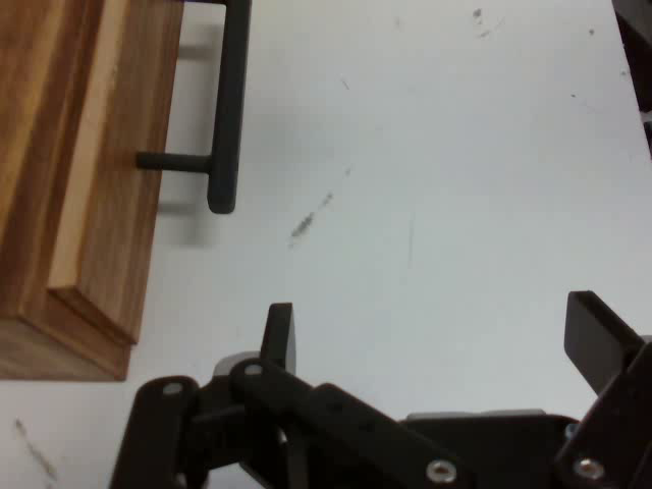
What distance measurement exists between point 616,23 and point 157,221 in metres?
0.366

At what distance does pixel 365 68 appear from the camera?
1.471ft

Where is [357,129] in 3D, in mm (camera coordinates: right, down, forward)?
(21, -79, 428)

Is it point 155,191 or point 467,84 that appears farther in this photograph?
point 467,84

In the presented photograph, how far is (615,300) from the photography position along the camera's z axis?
1.251ft

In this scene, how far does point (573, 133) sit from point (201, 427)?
0.376m

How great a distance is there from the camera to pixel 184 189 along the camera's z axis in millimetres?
407

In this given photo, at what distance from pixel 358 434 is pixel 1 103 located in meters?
0.240

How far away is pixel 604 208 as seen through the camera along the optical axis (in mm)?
405

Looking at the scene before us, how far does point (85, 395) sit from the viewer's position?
0.354 m

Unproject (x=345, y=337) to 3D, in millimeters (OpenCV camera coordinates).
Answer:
(12, 57, 370)

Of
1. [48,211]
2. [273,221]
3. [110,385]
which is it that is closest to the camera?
[48,211]

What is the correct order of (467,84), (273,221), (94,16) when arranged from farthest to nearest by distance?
(467,84), (273,221), (94,16)

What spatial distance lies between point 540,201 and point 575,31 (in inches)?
5.84

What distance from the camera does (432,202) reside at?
0.407m

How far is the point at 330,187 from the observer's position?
410mm

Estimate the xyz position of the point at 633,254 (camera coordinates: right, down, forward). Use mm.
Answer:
(193, 7, 393)

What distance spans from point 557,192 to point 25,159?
31.6cm

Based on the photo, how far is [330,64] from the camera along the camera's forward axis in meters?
0.449

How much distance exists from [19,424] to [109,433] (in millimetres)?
51

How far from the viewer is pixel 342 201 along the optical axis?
0.406m

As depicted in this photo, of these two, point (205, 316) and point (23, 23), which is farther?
point (205, 316)

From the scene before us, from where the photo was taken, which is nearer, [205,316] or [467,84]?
[205,316]
